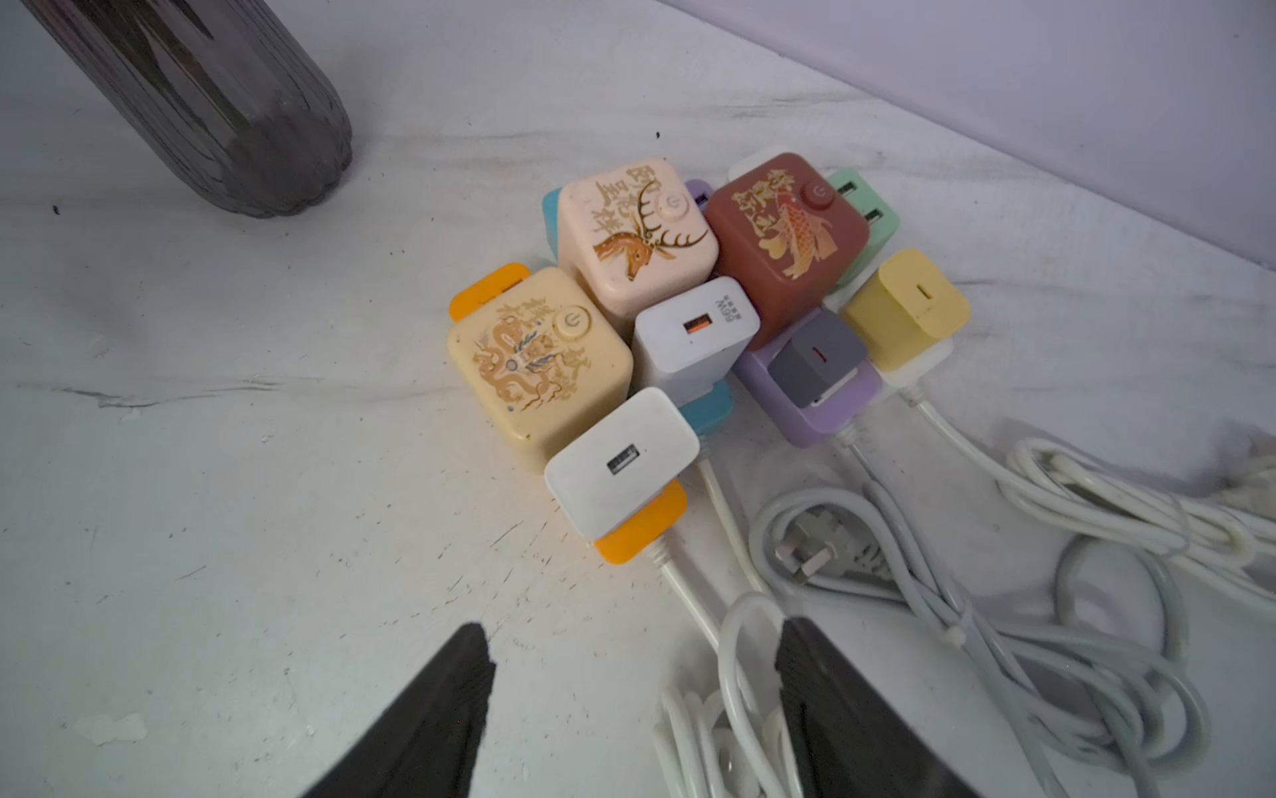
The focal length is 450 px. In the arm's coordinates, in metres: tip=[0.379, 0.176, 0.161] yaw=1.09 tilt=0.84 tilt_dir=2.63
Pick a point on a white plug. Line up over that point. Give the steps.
White plug: at (613, 469)
Going straight down, the gripper lands at: (622, 610)
Error right in the image ≈ -0.006 m
Error up in the image ≈ 0.048 m
Image right, in the arm's axes = (cos(yaw), sin(yaw)) = (cos(1.09), sin(1.09)) = (0.462, 0.887)
Image up, in the arm's axes = (-sin(yaw), cos(yaw)) = (-0.887, 0.462)
Move = error right × image right + error up × image up = -0.006 × (0.462, 0.887) + 0.048 × (-0.887, 0.462) = (-0.045, 0.017) m
Goal = tip + move = (0.379, 0.176) + (-0.045, 0.017) = (0.334, 0.193) m
Distance to move = √((-0.045)² + 0.017²) = 0.048 m
Lined up already (within 0.02 m)? 0.048 ≥ 0.02, so no
